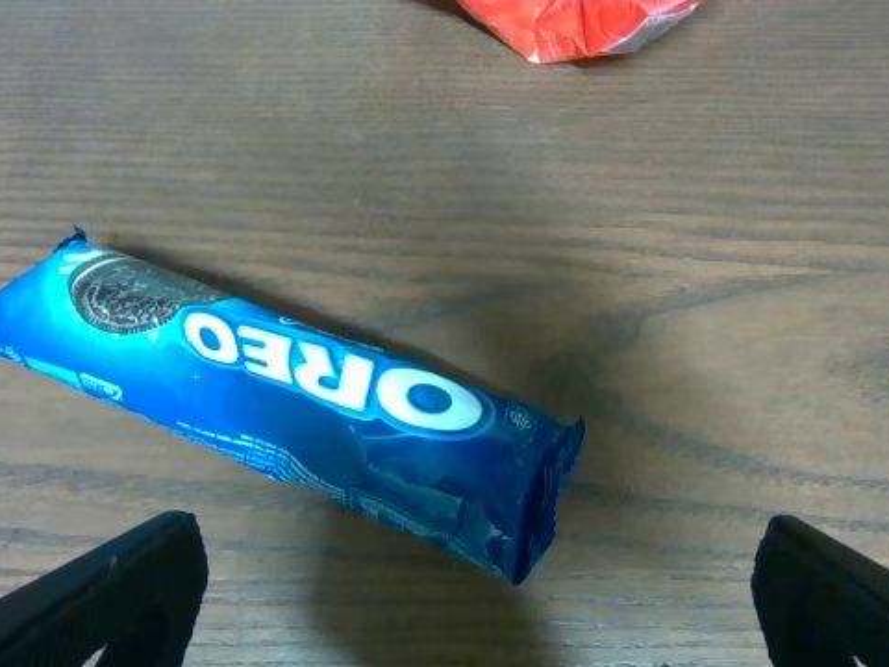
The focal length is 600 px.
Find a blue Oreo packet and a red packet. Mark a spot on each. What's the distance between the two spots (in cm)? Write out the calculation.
Blue Oreo packet: pixel (436, 454), depth ~ 15.8 cm
Red packet: pixel (558, 30), depth ~ 23.8 cm
Gap across the image ~ 15.8 cm
Depth gap = 23.8 - 15.8 = 8.0 cm
Straight-line distance = sqrt(gap across the image**2 + depth gap**2) = sqrt(15.8**2 + 8.0**2) = 17.7 cm
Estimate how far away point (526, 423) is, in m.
0.168
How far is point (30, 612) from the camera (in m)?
0.063
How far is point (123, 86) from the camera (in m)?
0.250
